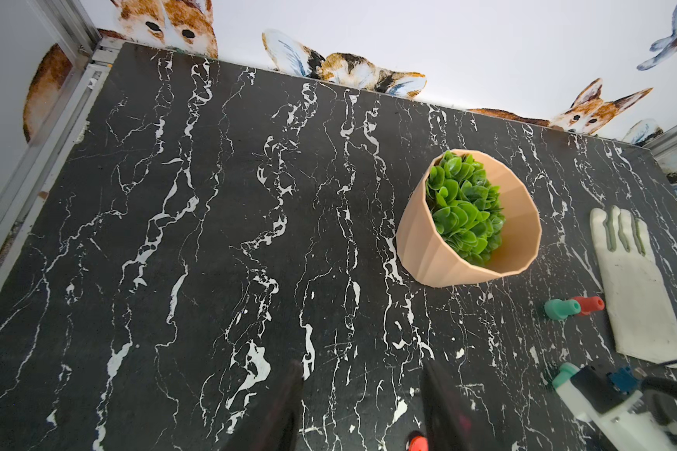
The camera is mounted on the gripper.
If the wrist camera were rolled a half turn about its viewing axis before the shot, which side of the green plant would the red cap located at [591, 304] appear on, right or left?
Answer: Left
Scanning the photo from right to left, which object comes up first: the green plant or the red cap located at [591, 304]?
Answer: The red cap
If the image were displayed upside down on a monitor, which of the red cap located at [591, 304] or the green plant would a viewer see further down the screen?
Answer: The green plant
